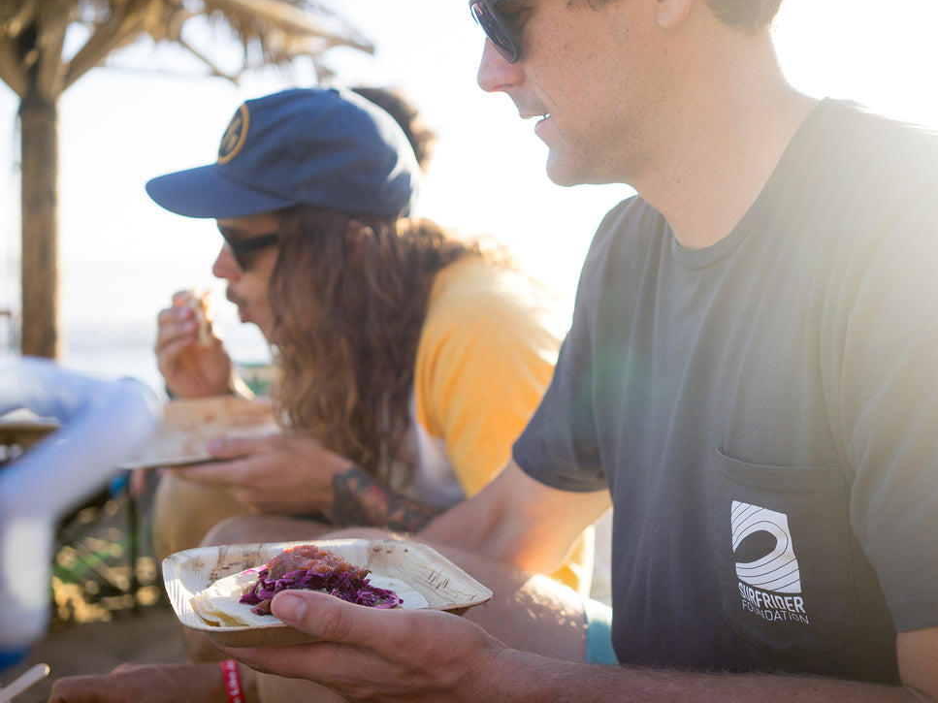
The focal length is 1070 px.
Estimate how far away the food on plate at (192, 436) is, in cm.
112.3
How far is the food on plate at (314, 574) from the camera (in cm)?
60.9
